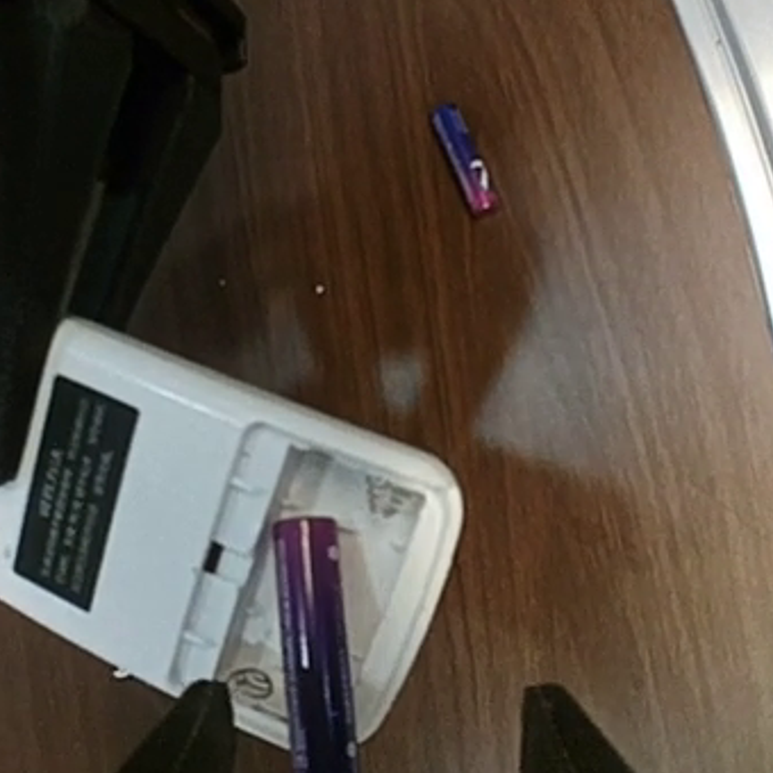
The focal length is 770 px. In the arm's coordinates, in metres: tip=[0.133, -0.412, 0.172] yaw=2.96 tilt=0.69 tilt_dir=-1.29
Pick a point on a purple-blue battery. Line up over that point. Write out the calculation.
Purple-blue battery: pixel (305, 544)
Spot straight below the gripper: (419, 683)
Gap right in the image ≈ -0.014 m
Gap up in the image ≈ 0.023 m
Image right, in the arm's axes = (cos(yaw), sin(yaw)) = (cos(2.96), sin(2.96)) = (-0.984, 0.181)
Image up, in the arm's axes = (-sin(yaw), cos(yaw)) = (-0.181, -0.984)
Move = gap right × image right + gap up × image up = -0.014 × (-0.984, 0.181) + 0.023 × (-0.181, -0.984) = (0.010, -0.025) m
New position = tip + move = (0.133, -0.412) + (0.010, -0.025) = (0.143, -0.437) m
Distance to move = √(0.010² + (-0.025)²) = 0.027 m
Lined up to begin with (within 0.02 m)? 0.027 ≥ 0.02, so no
